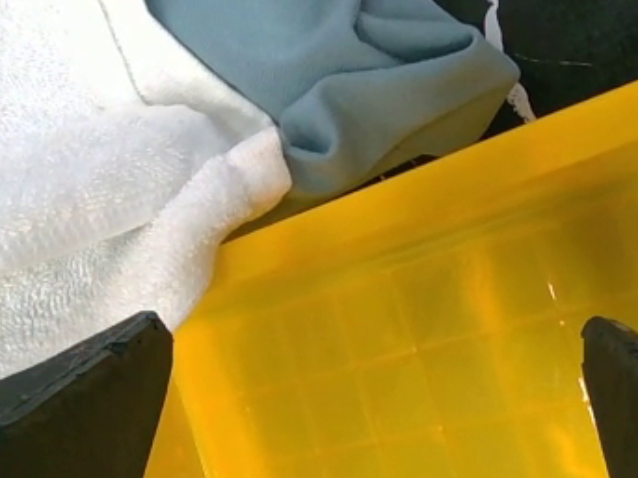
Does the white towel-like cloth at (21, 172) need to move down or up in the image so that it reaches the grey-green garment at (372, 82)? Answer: Up.
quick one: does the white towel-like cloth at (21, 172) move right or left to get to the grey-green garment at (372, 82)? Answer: Right.
